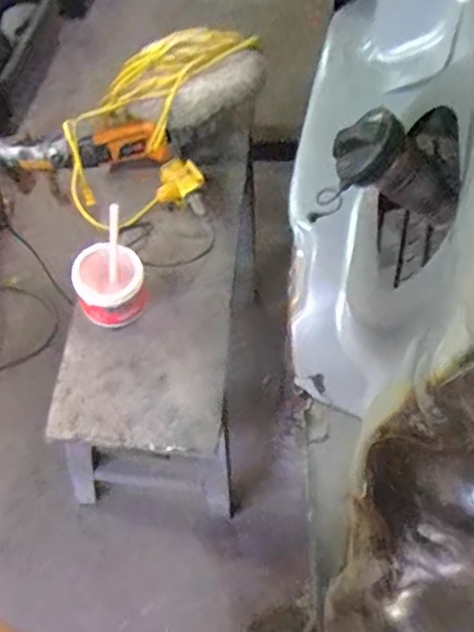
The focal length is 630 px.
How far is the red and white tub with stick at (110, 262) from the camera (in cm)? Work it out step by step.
Endpoints: (116, 204), (110, 328)
Actual span ≈ 19.0 cm
Apparent span = √((116 − 110)² + (328 − 204)²) = 124 px
Depth = focal length × actual span / apparent span = 630 × 19.0 / 124 = 96.5 cm
